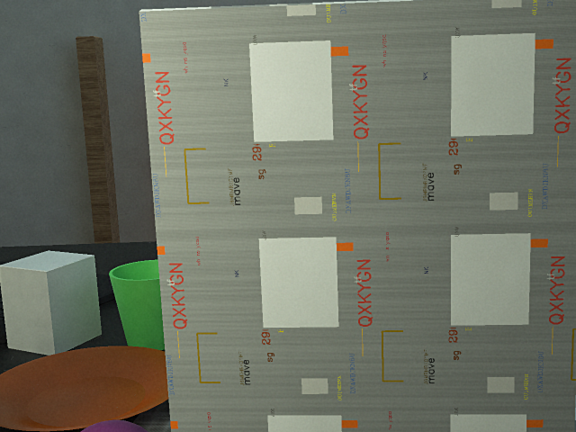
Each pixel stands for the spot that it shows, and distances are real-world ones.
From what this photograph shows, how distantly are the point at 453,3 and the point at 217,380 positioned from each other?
0.207 meters

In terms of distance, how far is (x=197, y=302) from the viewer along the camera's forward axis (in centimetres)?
35.5

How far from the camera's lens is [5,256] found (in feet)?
3.972

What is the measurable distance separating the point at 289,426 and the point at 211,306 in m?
0.071

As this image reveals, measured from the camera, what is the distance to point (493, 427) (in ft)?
1.160

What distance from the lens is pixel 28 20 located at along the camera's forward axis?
108.31 inches

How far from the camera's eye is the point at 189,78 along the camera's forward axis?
335mm

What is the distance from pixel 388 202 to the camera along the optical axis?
0.337 metres

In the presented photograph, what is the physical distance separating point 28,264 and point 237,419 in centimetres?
47.6

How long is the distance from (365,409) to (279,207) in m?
0.107

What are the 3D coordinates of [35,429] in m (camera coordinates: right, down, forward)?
(-0.187, 0.158, 0.555)

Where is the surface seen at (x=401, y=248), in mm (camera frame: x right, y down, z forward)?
(53, 15, 341)

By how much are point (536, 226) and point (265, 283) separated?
128 mm

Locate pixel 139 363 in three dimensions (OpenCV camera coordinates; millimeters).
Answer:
(-138, 137, 694)

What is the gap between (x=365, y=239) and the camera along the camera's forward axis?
0.342 metres

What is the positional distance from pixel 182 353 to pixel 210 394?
0.082 ft

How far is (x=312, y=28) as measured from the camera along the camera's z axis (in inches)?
12.82

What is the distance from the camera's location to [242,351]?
0.358m
